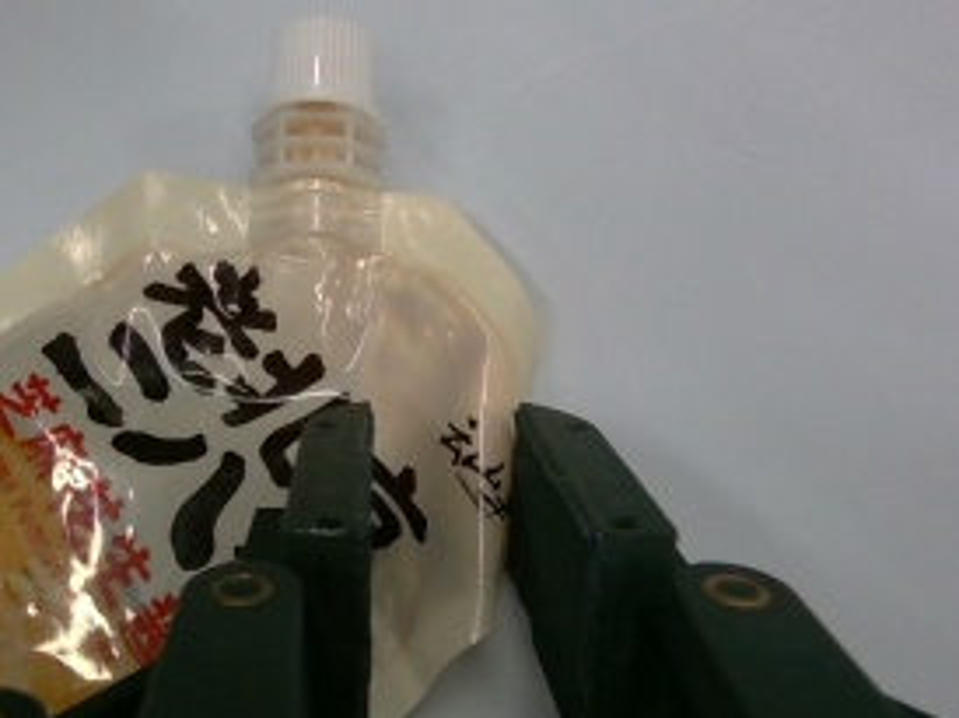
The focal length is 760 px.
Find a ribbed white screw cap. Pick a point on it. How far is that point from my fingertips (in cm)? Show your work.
Where the fingertips would meet: at (436, 464), depth ~ 11.2 cm
Ribbed white screw cap: at (323, 50), depth ~ 12.0 cm
Forward = object depth - fingertip depth = 12.0 - 11.2 = 0.8 cm
Right of the fingertips ~ -1.7 cm
Down from the fingertips ~ -6.5 cm
Straight-line distance = sqrt(forward**2 + right**2 + down**2) = sqrt(0.8**2 + (-1.7)**2 + (-6.5)**2) = 6.8 cm
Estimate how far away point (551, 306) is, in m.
0.125
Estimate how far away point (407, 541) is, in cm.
10.7
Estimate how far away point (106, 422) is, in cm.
11.0
